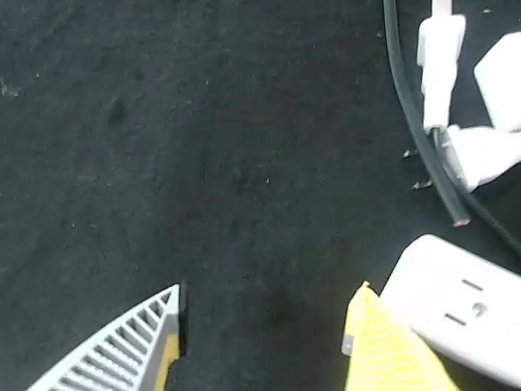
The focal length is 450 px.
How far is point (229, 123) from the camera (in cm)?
17.2
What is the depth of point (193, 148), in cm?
17.2
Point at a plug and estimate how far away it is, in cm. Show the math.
Pixel: (442, 31)
Opposite edges: (416, 58), (456, 65)
Apparent size = √((456 - 416)² + (65 - 58)²) = 41 px
Actual size ≈ 1.4 cm
Distance = focal length · actual size / apparent size = 450 · 1.4 / 41 = 15.4 cm
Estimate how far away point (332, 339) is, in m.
0.150
